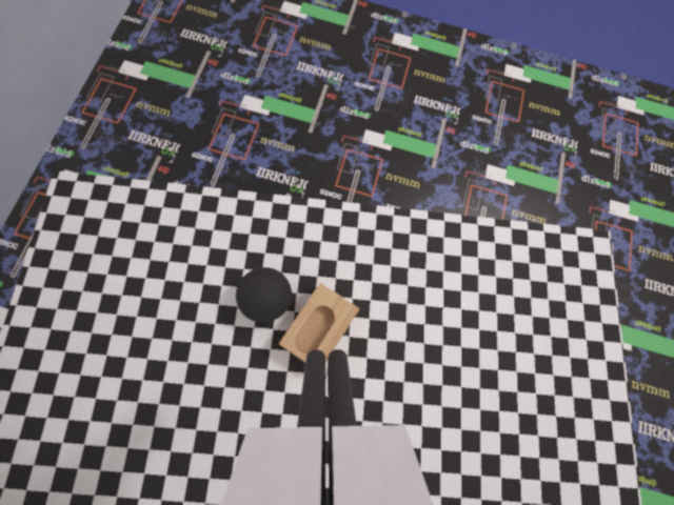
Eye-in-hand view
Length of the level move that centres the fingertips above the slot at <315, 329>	0.7 in
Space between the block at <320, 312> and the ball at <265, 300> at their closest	0.5 in
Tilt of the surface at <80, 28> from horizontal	90°
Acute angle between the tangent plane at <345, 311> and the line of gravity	90°
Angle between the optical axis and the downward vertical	14°
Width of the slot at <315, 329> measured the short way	0.9 in
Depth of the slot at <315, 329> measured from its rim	0.6 in
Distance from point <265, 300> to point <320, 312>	2.5 in
